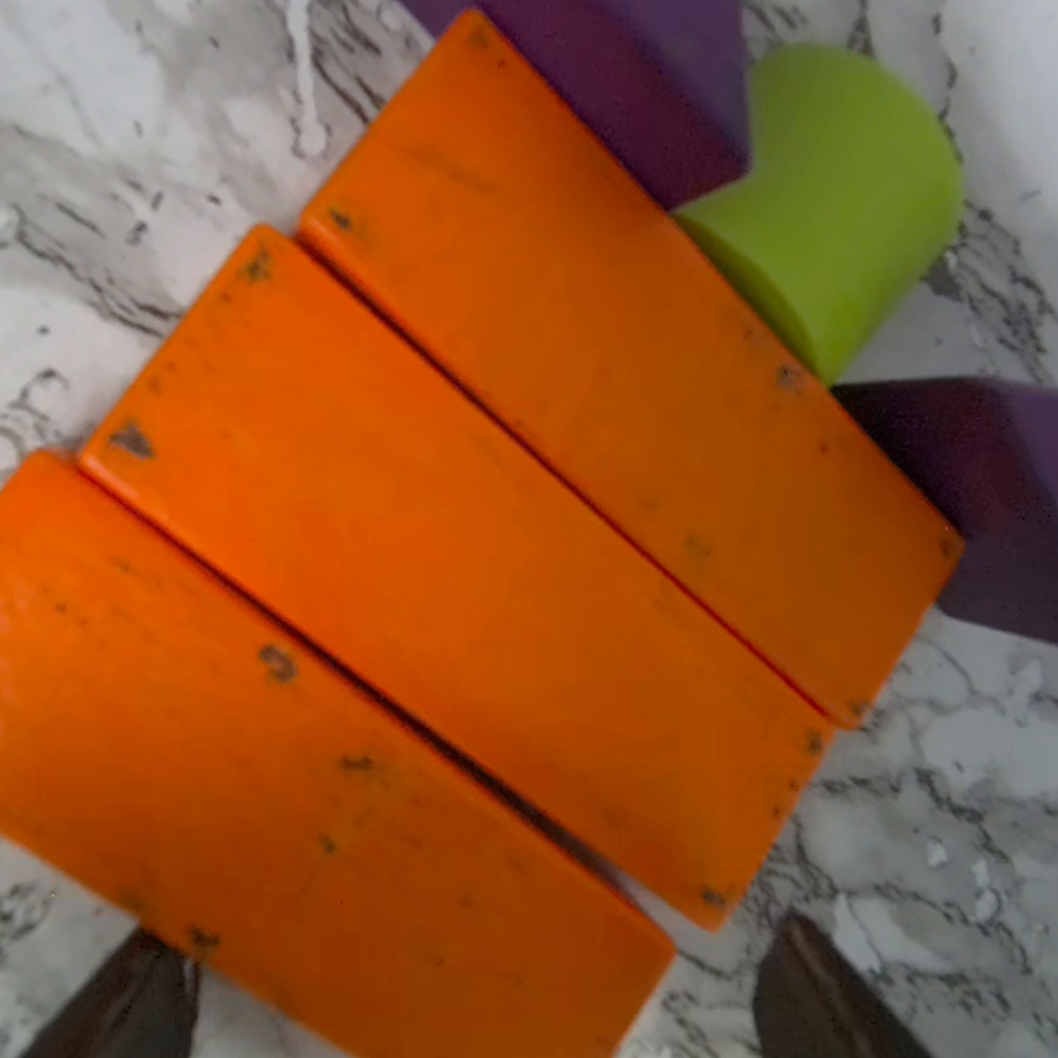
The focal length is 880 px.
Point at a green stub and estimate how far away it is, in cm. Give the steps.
Pixel: (831, 199)
Edges: (738, 291), (910, 86)
Size in pixels = √((910 − 738)² + (291 − 86)²) = 268 px
True size ≈ 3.2 cm
Distance from the camera = focal length × true size ÷ size in pixels = 880 × 3.2 ÷ 268 = 10.5 cm
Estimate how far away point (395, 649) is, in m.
0.09
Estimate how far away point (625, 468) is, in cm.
9.9
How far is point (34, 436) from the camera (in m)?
0.09
